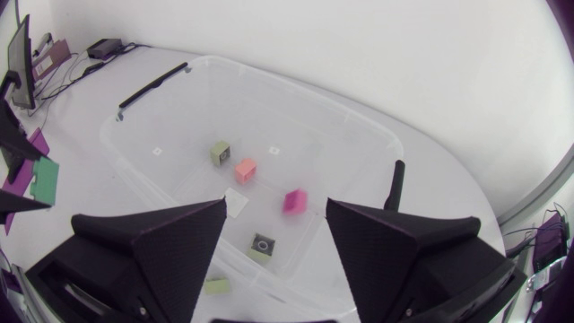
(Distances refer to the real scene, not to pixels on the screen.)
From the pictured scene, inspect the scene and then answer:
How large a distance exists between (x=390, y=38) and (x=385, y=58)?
0.189 feet

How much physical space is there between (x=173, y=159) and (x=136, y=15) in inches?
29.54

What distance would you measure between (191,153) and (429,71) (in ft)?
1.844

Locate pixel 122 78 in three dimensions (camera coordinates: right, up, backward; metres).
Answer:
(-0.518, 0.240, -0.497)

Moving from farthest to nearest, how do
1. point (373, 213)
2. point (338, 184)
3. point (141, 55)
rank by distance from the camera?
point (141, 55)
point (338, 184)
point (373, 213)

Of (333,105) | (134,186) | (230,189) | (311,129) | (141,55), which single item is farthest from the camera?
(141,55)

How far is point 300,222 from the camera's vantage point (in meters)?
0.304

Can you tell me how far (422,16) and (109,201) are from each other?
741 millimetres

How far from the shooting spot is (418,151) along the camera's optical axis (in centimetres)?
44.2

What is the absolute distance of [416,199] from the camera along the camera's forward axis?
0.351 meters

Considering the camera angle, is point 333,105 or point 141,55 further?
point 141,55

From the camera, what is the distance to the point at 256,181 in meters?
0.339

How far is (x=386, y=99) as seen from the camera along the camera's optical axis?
1.616 feet

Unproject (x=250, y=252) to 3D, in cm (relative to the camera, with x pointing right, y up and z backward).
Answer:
(-3.9, -14.0, -25.5)

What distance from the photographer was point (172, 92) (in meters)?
0.228

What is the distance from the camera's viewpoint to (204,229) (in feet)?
0.253

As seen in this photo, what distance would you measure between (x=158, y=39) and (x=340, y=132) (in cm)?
78.6

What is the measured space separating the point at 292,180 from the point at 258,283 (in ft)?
0.725

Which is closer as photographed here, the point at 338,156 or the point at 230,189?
the point at 338,156

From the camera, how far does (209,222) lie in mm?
83

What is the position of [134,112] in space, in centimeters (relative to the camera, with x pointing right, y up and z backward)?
(-16.4, 4.4, -18.7)

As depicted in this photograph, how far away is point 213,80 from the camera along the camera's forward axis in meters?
0.267

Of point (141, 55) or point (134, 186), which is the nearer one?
point (134, 186)
